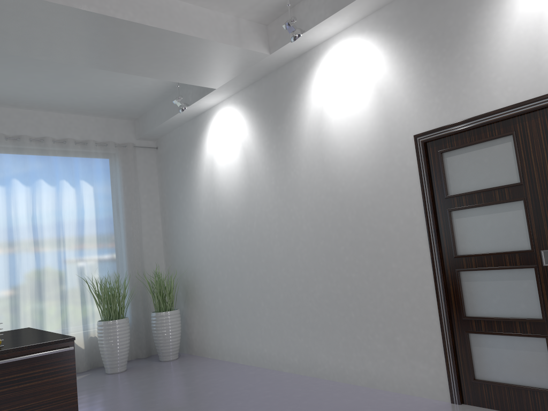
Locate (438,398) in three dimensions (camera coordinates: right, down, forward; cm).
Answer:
(126, 148, 364)

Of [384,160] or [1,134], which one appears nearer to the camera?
[384,160]

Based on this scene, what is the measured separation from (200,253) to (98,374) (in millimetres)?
1955

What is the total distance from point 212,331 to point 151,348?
124cm

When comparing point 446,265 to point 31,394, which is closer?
point 31,394

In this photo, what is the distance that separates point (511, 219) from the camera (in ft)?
10.6

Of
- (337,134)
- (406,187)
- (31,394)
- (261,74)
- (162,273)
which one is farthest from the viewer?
(162,273)

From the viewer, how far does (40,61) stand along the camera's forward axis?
496 cm

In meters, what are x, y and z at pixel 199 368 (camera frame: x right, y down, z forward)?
(-0.88, 1.94, 5.66)

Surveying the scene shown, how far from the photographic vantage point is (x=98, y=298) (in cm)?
593

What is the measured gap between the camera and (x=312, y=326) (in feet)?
15.4

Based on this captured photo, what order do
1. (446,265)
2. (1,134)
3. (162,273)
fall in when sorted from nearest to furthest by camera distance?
(446,265) < (1,134) < (162,273)

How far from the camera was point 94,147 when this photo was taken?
6.69 metres

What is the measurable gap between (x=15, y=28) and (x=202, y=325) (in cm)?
414

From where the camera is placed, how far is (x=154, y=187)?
23.9ft

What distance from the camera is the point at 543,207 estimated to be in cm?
306

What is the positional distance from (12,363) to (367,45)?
3553mm

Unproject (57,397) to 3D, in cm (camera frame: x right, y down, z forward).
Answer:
(-131, 116, 288)

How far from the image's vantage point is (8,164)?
6.01m

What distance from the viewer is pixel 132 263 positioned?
682 cm

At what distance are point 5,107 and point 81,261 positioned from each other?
7.29 ft

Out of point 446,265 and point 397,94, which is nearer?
point 446,265

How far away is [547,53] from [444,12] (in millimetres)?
862
